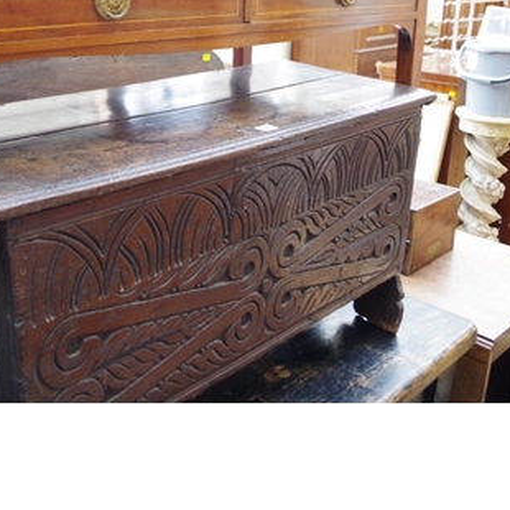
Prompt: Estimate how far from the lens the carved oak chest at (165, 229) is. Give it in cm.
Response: 165.2

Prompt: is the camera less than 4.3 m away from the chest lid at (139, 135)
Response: Yes

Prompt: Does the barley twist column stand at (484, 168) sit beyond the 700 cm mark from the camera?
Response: No

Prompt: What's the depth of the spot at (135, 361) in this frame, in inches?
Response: 65.3

